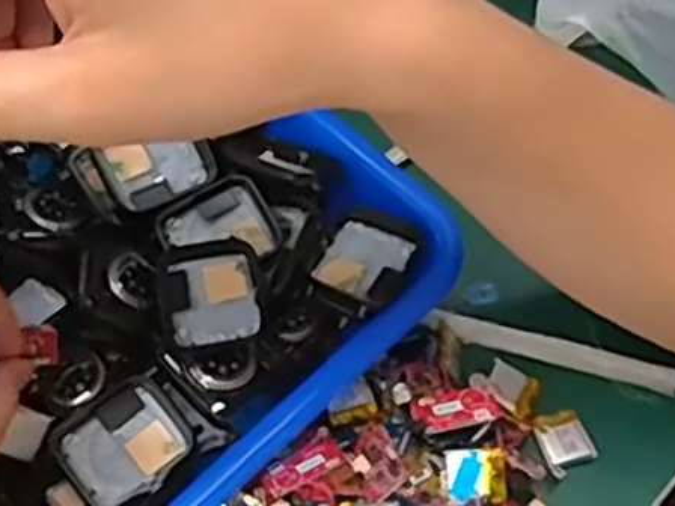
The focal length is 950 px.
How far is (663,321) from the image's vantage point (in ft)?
1.070

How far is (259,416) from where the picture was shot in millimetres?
334

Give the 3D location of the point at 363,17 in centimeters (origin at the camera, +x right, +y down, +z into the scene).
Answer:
(0.6, -5.3, 21.3)

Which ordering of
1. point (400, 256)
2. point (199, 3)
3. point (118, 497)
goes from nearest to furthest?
point (199, 3) → point (118, 497) → point (400, 256)

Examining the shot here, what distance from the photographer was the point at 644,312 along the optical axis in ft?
1.060

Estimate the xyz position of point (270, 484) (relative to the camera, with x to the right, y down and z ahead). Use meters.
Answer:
(-0.023, 0.079, 0.327)

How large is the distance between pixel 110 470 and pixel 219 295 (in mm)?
72

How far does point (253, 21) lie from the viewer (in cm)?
20.2

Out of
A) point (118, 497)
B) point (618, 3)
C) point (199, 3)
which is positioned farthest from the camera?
point (618, 3)

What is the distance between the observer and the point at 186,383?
1.097ft

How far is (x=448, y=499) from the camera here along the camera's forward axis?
340mm

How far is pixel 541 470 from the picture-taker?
0.347m

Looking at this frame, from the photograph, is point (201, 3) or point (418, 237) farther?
point (418, 237)

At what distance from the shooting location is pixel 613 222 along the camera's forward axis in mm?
281

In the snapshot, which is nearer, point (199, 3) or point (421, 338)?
point (199, 3)

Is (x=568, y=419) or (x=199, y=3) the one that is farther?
(x=568, y=419)

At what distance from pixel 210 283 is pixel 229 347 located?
0.089 ft

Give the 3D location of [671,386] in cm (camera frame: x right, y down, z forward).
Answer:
(12.9, 5.2, 37.2)

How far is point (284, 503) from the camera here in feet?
1.068

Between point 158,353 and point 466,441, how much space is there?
0.376 ft

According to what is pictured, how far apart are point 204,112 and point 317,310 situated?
16.2cm

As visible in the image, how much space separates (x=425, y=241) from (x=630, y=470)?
0.117 meters
